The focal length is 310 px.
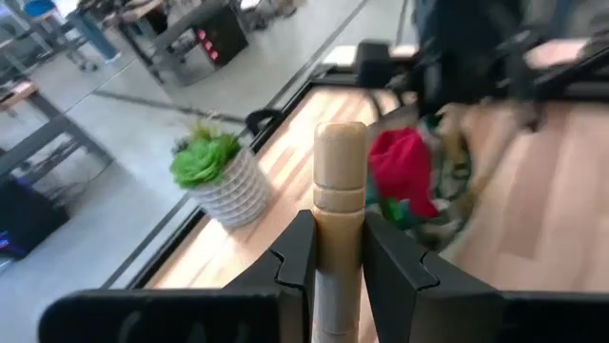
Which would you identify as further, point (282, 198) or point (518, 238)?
point (282, 198)

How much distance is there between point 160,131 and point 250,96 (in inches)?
37.78

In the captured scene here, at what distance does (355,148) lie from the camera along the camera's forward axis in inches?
3.48

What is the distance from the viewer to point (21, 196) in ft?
7.513

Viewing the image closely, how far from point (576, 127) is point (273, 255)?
60.3 centimetres

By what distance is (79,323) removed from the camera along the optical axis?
3.6 cm

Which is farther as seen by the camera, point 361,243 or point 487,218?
point 487,218

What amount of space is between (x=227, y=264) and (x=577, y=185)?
0.546 m

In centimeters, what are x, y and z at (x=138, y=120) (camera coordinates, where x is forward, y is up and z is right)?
(331.4, 57.9, -182.1)

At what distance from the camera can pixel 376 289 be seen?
7.9 cm

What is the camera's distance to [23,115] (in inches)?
98.80

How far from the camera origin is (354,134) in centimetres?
8.8

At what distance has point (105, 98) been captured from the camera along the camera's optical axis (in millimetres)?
4086

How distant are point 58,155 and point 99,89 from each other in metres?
1.978

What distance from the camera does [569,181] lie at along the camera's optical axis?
1.408 ft

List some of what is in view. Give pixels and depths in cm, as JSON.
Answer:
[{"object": "wooden handle", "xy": [339, 250], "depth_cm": 9.4}]

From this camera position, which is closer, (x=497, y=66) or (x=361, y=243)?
(x=361, y=243)

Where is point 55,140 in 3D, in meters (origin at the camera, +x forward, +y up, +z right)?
(2.771, 0.305, -2.283)
